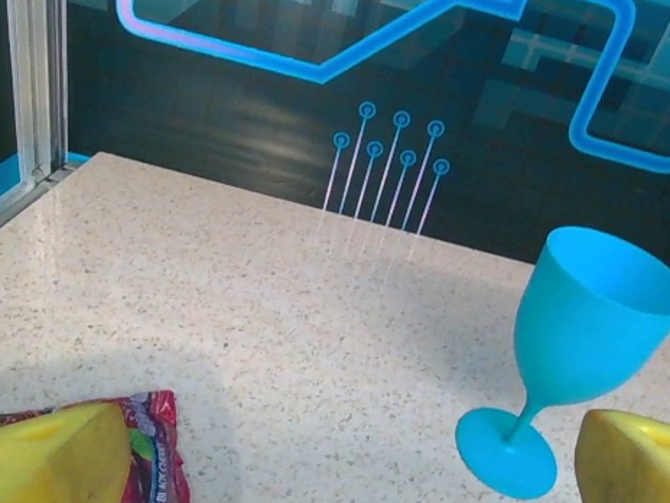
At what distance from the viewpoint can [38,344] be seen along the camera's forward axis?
39.3 cm

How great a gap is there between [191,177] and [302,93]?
0.16 metres

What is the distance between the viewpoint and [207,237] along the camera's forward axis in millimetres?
546

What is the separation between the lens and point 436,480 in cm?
37.4

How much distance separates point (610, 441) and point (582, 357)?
25.0 centimetres

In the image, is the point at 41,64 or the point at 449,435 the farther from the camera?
the point at 41,64

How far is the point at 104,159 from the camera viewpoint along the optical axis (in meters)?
0.63

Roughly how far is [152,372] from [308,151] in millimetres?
306

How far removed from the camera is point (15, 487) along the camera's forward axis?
0.222ft

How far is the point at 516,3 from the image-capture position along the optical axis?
510 mm

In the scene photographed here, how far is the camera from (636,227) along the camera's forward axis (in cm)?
61.0

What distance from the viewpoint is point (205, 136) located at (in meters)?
0.62

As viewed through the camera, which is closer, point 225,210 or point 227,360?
point 227,360

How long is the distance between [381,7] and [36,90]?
36.1cm

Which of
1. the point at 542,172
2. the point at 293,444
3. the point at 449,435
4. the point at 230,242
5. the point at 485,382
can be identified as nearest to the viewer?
the point at 293,444

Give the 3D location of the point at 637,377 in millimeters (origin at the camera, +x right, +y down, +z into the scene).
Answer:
(277, 116, 512)

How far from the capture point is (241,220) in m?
0.58

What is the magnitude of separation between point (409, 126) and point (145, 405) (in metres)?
0.38

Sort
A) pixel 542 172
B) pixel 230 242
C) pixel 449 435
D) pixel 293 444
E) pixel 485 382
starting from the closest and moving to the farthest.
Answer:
1. pixel 293 444
2. pixel 449 435
3. pixel 485 382
4. pixel 230 242
5. pixel 542 172

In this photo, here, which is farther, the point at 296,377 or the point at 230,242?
the point at 230,242

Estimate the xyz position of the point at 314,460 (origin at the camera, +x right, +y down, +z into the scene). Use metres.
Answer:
(-0.013, 0.134, 0.366)

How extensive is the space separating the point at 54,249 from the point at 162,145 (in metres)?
0.20

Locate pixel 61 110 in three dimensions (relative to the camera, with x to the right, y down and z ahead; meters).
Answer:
(-0.298, -0.154, 0.608)
